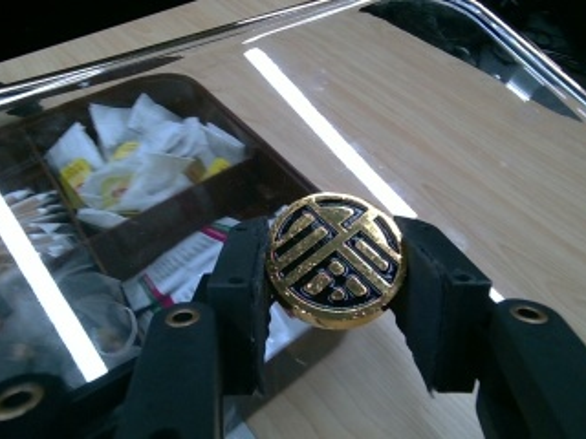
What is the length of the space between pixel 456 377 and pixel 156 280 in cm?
18.7

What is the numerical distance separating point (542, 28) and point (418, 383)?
2061 mm

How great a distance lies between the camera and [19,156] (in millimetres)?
296

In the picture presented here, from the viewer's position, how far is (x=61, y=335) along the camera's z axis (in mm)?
195

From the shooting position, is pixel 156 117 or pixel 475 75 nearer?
pixel 156 117

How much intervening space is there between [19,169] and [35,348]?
16.6cm

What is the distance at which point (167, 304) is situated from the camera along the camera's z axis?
0.214 meters

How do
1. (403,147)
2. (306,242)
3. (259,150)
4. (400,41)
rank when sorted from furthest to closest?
(400,41)
(403,147)
(259,150)
(306,242)

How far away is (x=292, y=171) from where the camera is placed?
0.255 meters

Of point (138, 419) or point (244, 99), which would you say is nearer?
point (138, 419)

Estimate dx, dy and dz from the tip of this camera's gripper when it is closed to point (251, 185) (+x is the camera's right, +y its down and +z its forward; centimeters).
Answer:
(-4.0, -3.2, 18.3)

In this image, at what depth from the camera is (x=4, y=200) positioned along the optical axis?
0.904 ft

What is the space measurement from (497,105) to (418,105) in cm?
8.0

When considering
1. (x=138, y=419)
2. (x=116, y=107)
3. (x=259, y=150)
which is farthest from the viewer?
(x=116, y=107)

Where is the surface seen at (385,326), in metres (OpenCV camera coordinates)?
(0.059, 0.069, 0.255)

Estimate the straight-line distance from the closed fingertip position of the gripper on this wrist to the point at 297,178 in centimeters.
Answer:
14.5

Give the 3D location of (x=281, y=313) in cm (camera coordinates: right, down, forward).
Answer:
(-0.6, 4.8, 20.2)

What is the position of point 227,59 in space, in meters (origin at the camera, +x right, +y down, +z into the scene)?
(-0.074, -0.182, 0.452)

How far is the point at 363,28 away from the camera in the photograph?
49.4 centimetres

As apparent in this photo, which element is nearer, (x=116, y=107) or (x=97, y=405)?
(x=97, y=405)

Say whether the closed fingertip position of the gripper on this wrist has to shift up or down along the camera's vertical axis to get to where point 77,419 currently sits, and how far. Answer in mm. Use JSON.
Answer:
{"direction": "down", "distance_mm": 23}

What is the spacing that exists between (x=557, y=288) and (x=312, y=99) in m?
0.269

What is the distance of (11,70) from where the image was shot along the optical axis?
0.441m

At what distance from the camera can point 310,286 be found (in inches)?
3.47

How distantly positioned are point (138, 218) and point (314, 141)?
0.179 meters

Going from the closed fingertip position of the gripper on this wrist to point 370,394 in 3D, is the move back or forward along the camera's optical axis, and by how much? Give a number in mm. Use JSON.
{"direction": "forward", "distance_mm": 117}

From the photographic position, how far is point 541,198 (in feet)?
1.051
